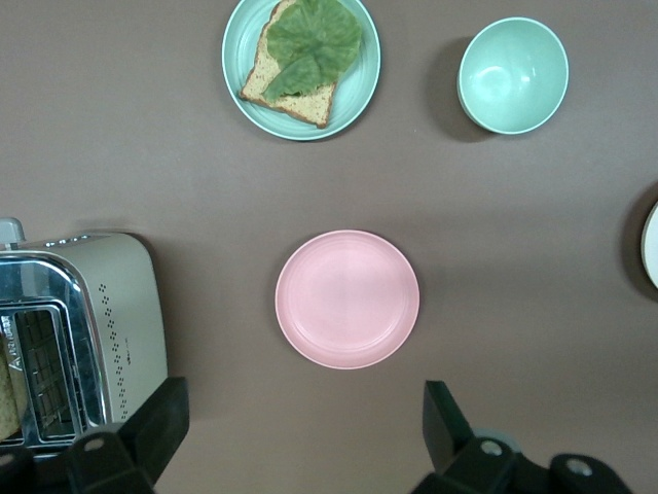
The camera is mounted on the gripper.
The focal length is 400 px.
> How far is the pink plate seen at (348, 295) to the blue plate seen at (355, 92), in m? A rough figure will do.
0.28 metres.
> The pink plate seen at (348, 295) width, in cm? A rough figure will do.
20 centimetres.
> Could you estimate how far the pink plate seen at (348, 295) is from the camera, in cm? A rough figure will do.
57 centimetres.
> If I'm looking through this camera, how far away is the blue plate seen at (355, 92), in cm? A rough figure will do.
52 centimetres.
